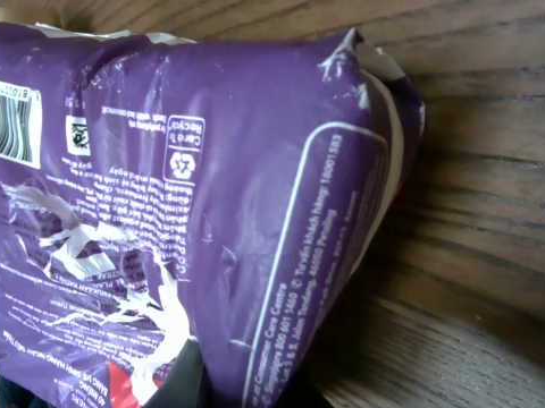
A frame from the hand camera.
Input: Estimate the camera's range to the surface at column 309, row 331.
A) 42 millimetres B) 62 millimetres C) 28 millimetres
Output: B)
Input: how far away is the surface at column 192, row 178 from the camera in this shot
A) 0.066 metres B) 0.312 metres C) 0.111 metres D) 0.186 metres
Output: A)
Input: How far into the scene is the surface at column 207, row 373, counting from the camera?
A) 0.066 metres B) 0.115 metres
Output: A)
